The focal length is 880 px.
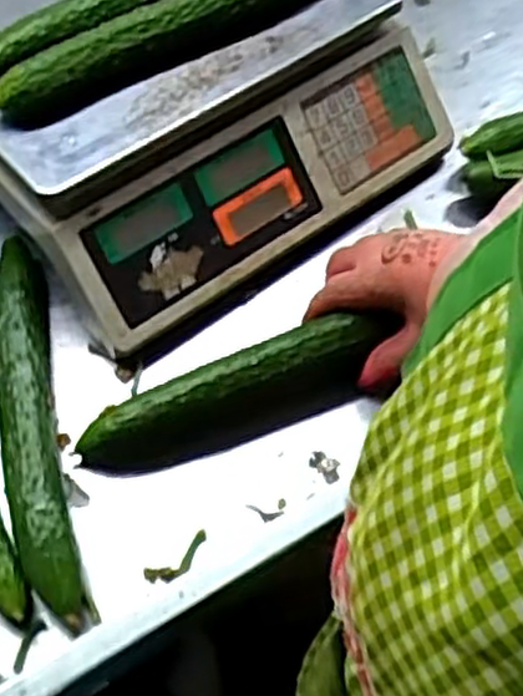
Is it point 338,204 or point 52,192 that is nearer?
point 52,192

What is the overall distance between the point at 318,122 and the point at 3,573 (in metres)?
0.381

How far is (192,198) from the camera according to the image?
0.609 m

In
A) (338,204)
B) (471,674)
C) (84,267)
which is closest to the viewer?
(471,674)

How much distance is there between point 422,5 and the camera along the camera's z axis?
2.655 ft

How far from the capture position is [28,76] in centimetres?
55.4

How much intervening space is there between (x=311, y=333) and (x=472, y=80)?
1.039 feet

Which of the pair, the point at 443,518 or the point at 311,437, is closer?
the point at 443,518

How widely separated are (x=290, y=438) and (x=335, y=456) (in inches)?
1.22

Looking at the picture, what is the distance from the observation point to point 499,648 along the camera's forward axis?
217 millimetres

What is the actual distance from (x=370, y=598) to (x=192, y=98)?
16.25 inches

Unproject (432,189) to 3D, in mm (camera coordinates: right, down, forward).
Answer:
(130, -121, 703)

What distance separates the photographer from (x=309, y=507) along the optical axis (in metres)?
0.549

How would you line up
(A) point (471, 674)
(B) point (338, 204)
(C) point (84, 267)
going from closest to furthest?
1. (A) point (471, 674)
2. (C) point (84, 267)
3. (B) point (338, 204)

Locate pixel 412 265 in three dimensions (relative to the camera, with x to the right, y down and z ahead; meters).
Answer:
(0.092, -0.050, 0.563)

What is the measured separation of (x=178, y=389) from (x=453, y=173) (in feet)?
0.977

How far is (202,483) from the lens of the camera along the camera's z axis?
56.1 cm

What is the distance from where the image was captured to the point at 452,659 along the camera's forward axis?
238 mm

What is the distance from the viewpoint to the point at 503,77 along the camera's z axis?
0.772m

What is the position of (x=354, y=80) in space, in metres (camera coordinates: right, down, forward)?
(0.065, -0.194, 0.661)

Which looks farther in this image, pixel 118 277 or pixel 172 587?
pixel 118 277

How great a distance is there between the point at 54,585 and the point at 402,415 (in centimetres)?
26.3

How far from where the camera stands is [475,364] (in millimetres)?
268
